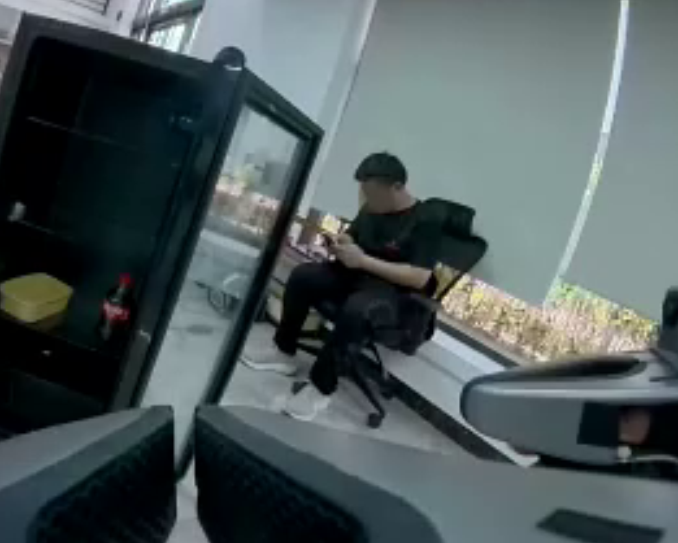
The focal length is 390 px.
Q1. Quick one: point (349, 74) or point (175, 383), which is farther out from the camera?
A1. The farther one is point (349, 74).

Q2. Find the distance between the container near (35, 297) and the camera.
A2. Approximately 63.1 cm.

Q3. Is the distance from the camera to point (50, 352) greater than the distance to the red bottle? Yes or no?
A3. Yes

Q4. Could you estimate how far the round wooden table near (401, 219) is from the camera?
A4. The camera can't see the round wooden table from here.

